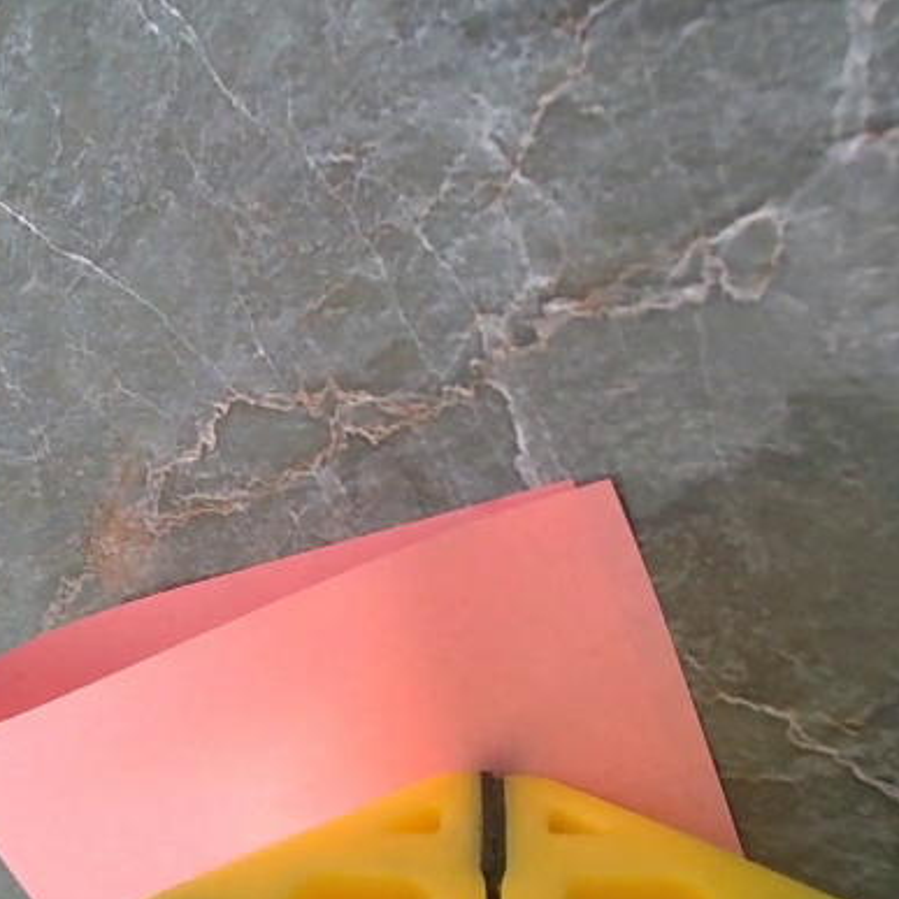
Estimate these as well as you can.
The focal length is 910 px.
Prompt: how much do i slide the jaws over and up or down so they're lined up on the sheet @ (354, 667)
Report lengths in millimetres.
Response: left 15 mm and up 17 mm

